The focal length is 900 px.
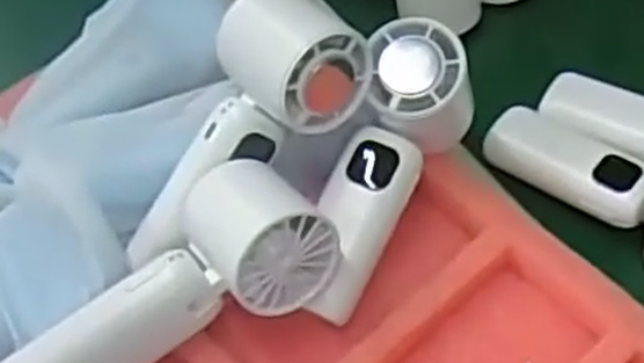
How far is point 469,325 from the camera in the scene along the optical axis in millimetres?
440

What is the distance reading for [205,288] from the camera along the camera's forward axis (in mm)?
407

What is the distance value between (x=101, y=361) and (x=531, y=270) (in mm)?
208

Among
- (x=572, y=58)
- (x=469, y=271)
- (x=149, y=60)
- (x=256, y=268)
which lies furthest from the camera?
(x=572, y=58)

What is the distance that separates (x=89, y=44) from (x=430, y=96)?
178mm

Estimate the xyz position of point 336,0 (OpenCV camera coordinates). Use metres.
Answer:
(0.011, -0.119, 0.605)

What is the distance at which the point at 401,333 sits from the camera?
1.395 feet

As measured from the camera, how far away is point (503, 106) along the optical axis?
1.728ft

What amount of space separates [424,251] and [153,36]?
0.18 m

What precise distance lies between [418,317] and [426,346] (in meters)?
0.02

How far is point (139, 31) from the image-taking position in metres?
0.49

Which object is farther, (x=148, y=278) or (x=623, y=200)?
(x=623, y=200)

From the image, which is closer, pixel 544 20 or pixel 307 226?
pixel 307 226

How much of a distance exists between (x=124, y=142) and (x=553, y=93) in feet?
0.80

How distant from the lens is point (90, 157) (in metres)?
0.43

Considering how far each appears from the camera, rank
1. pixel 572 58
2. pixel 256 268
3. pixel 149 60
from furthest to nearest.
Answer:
pixel 572 58, pixel 149 60, pixel 256 268

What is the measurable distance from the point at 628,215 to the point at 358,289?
15.1 centimetres

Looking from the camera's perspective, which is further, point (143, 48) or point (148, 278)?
point (143, 48)

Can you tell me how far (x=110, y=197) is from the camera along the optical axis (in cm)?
43.7

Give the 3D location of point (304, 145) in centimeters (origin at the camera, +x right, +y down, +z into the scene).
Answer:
(-0.8, -1.8, 45.9)

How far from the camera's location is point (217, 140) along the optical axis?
43.3cm

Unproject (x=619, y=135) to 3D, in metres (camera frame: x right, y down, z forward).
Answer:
(0.165, -0.026, 0.488)

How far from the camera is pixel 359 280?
0.45m
